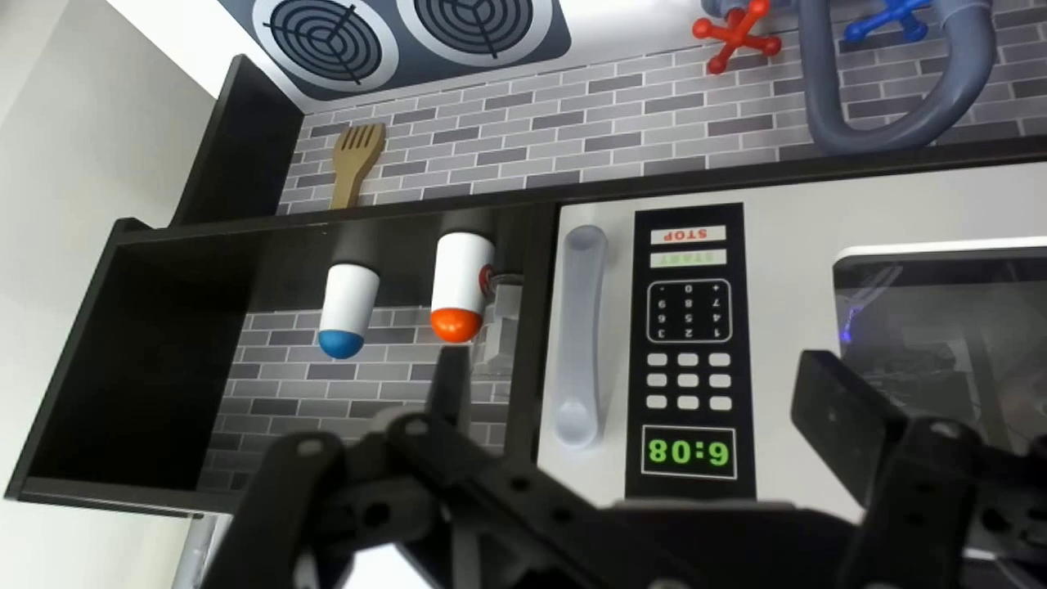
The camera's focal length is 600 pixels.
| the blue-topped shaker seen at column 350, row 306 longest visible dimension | 6.1 cm |
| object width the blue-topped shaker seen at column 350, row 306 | 3.0 cm |
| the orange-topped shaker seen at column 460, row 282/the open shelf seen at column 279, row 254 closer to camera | The orange-topped shaker |
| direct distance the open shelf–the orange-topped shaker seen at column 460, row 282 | 14.2 cm |
